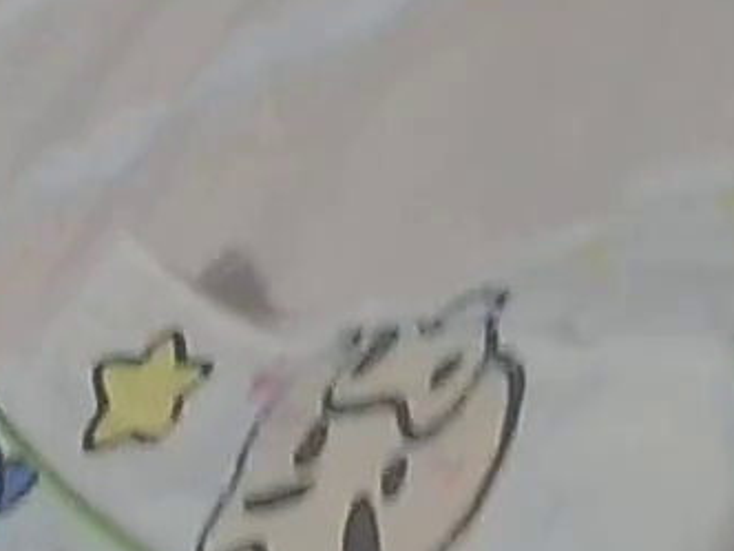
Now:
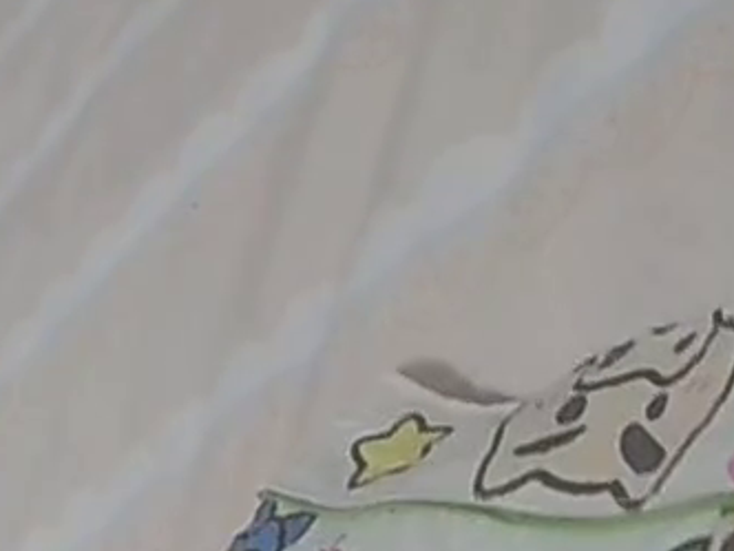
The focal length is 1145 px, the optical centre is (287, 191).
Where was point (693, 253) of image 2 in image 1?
[564, 108]
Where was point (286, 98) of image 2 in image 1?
out of view
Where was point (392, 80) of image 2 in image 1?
out of view
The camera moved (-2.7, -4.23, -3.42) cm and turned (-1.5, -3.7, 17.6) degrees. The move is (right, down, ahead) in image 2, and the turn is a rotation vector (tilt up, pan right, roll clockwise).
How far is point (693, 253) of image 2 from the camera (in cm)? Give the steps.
Match in image 1: (564, 108)
Lens distortion: too large to triangulate
Depth by eye ≈ 20.3 cm
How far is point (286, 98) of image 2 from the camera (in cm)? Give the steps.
Match in image 1: out of view, so can't triangulate
Depth by eye ≈ 31.6 cm
